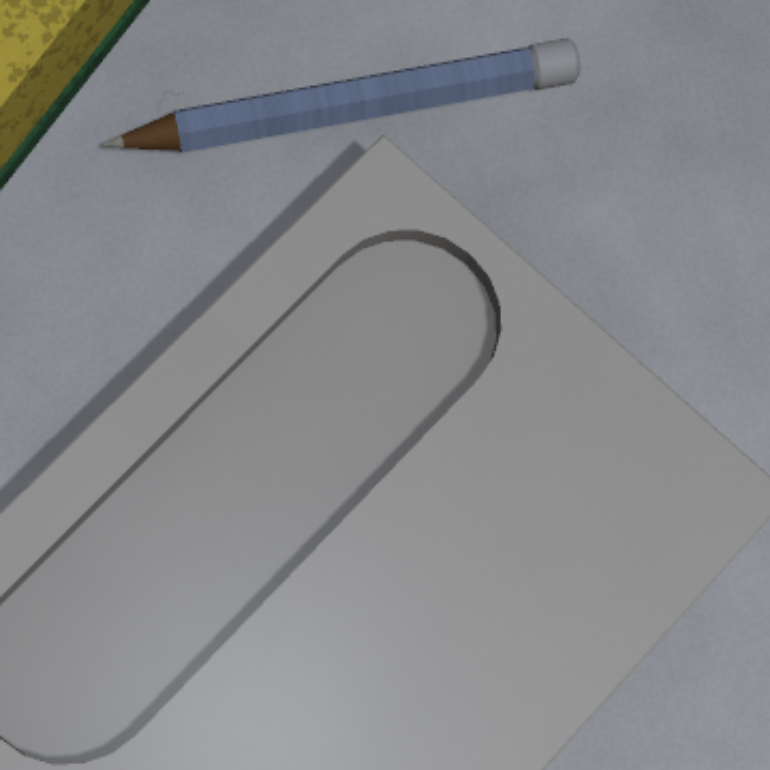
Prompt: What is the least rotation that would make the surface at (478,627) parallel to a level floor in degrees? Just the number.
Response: 0

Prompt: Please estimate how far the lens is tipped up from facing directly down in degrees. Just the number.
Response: 16

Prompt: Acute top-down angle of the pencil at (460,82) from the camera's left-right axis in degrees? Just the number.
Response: 12

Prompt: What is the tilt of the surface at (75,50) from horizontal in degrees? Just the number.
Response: 89

